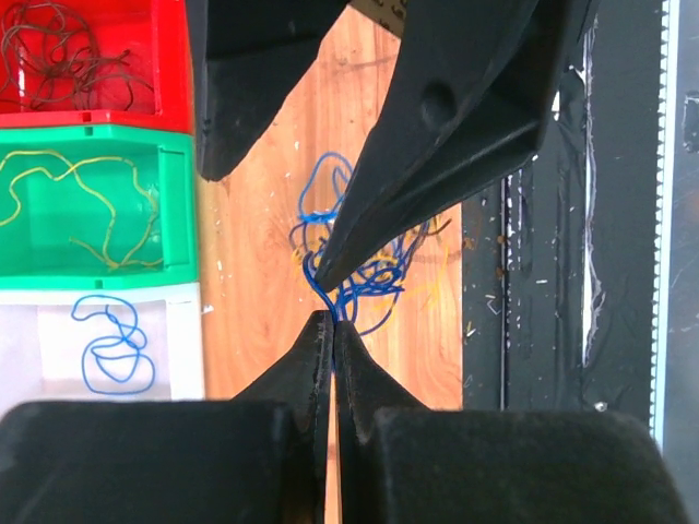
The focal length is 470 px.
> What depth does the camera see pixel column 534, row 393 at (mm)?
Estimated at 410 mm.
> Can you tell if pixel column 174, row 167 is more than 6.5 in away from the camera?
yes
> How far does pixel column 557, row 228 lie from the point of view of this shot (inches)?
Estimated at 15.6 in.
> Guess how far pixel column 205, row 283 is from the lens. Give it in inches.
About 16.6 in from the camera.
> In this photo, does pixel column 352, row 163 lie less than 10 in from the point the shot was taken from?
no
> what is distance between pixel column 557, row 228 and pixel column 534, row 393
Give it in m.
That's roughly 0.143 m.
